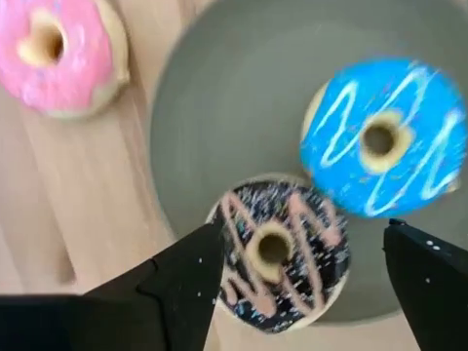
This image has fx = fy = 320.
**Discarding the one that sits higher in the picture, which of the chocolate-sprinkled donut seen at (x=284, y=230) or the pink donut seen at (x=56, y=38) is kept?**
The chocolate-sprinkled donut

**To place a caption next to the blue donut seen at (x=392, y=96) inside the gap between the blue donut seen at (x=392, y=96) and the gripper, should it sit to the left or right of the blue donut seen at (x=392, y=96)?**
Left

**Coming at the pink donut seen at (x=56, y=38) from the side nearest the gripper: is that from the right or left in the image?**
Right

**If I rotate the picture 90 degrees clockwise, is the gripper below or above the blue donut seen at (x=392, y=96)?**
Above

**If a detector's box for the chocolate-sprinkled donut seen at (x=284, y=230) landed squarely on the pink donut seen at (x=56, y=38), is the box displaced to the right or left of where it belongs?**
Left

